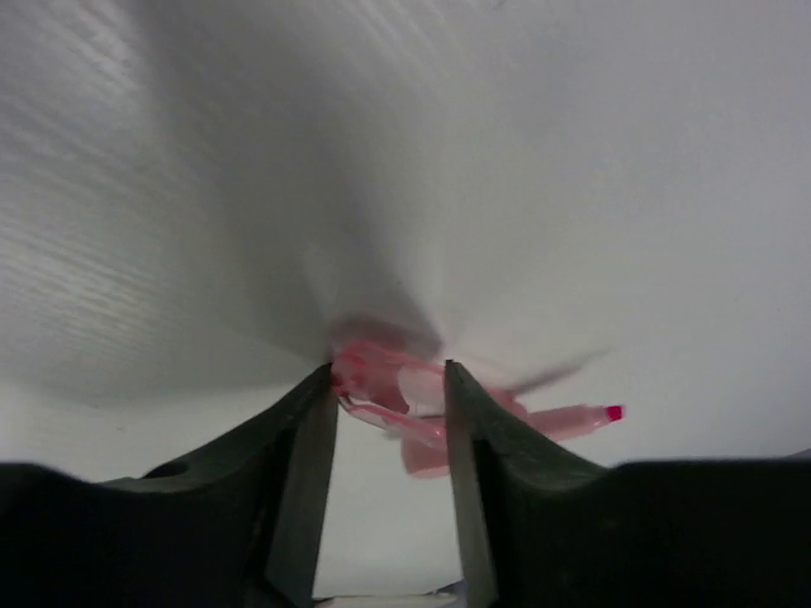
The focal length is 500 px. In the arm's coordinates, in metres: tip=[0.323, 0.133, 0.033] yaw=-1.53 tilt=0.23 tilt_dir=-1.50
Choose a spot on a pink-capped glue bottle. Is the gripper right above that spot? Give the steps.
Pink-capped glue bottle: pixel (393, 392)
Spot straight below the gripper: (389, 367)
Gap right in the image ≈ 0.001 m
Gap up in the image ≈ -0.008 m
Image right, in the arm's axes = (cos(yaw), sin(yaw)) = (cos(-1.53), sin(-1.53)) = (0.041, -0.999)
Image up, in the arm's axes = (-sin(yaw), cos(yaw)) = (0.999, 0.041)
Move = gap right × image right + gap up × image up = 0.001 × (0.041, -0.999) + (-0.008) × (0.999, 0.041) = (-0.008, -0.001) m
Goal = tip + move = (0.323, 0.133) + (-0.008, -0.001) = (0.315, 0.132) m
Distance to move = √((-0.008)² + (-0.001)²) = 0.008 m
Lined up (within 0.02 m)? 0.008 < 0.02, so yes
